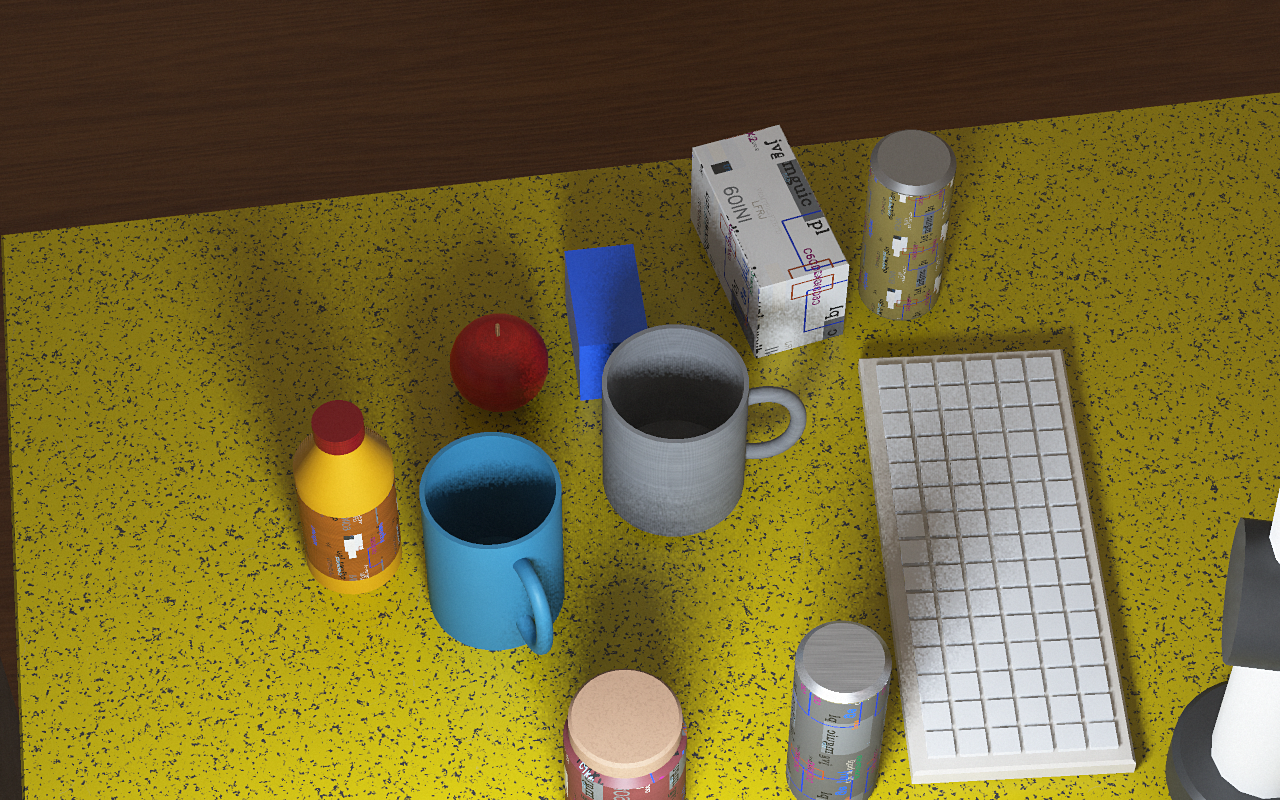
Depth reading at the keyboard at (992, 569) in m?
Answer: 1.89
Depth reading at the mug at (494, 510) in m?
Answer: 1.89
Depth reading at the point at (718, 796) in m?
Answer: 1.81
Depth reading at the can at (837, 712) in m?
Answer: 1.71
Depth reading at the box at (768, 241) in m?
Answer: 1.96
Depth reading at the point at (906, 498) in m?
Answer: 1.92
